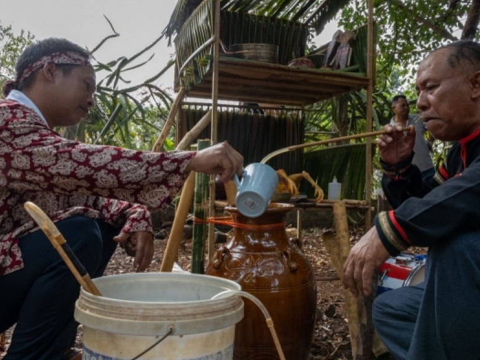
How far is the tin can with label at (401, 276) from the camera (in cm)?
277.1
